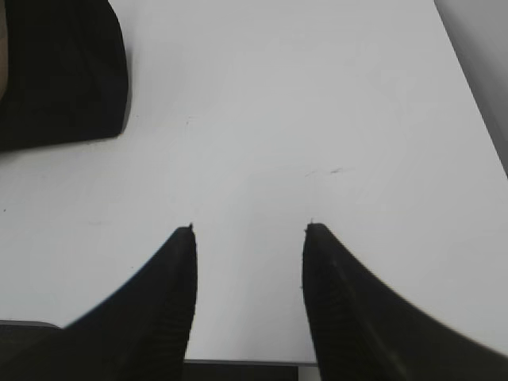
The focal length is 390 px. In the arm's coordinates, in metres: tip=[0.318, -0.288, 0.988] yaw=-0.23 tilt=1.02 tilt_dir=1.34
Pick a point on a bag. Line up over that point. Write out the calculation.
Bag: at (64, 71)
Going straight down, the gripper lands at: (247, 366)
Error right in the picture ≈ -0.159 m
Error up in the picture ≈ 0.225 m
Picture right, in the arm's axes = (cos(yaw), sin(yaw)) = (cos(-0.23), sin(-0.23)) = (0.974, -0.228)
Picture up, in the arm's axes = (-sin(yaw), cos(yaw)) = (0.228, 0.974)
Move = error right · picture right + error up · picture up = -0.159 · (0.974, -0.228) + 0.225 · (0.228, 0.974) = (-0.104, 0.255) m
Target = tip + move = (0.318, -0.288) + (-0.104, 0.255) = (0.214, -0.033) m
Distance to move = √((-0.104)² + 0.255²) = 0.275 m
Lined up to begin with (within 0.02 m)? 0.275 ≥ 0.02, so no
